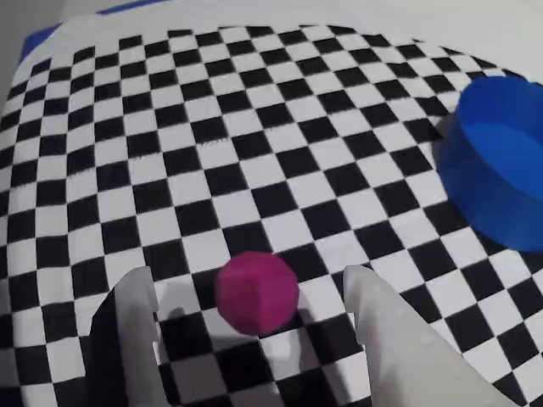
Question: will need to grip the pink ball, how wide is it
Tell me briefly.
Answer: The pink ball: about 3.3 centimetres.

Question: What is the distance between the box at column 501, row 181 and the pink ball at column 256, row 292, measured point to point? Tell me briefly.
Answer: roughly 12.1 centimetres

